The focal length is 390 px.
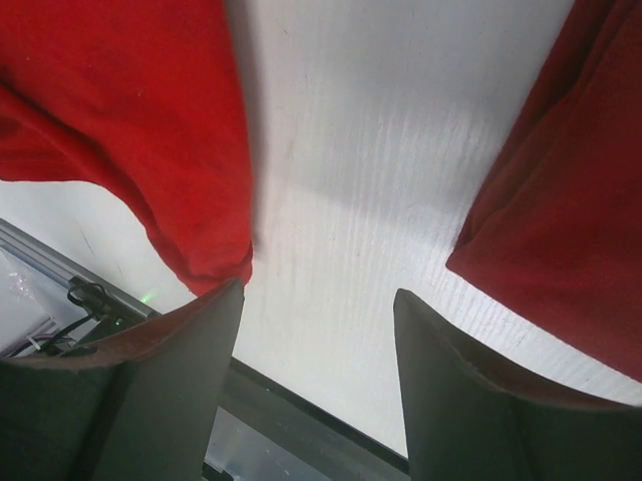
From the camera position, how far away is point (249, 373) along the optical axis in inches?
15.19

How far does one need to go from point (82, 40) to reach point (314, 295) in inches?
7.43

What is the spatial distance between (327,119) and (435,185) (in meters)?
0.057

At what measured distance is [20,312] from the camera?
22.13 inches

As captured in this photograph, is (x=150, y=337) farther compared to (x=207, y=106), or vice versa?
(x=207, y=106)

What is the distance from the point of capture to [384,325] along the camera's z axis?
0.246 meters

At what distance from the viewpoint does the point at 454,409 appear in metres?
0.081

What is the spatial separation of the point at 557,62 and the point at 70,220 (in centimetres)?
38.8

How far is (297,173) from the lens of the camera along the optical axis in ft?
0.652

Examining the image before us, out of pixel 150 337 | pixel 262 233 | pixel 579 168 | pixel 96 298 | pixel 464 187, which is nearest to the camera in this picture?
pixel 150 337

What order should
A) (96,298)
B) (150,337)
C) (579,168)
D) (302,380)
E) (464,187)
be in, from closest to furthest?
1. (150,337)
2. (579,168)
3. (464,187)
4. (302,380)
5. (96,298)

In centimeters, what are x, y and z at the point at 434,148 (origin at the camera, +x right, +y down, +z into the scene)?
(4.9, -4.3, 16.0)

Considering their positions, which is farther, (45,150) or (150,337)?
(45,150)

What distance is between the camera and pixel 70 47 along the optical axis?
7.20 inches

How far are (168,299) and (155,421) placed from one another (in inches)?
11.71

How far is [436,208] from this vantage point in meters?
0.177

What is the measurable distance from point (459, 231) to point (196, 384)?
132mm

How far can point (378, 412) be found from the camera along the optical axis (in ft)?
1.051

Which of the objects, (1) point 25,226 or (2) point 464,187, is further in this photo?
(1) point 25,226

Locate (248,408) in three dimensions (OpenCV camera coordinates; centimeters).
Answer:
(-8.1, 17.9, 43.4)

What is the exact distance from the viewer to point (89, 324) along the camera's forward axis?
1.571ft

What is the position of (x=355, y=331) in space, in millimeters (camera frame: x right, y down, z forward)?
(25, 55, 264)

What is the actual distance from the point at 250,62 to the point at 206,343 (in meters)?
0.126
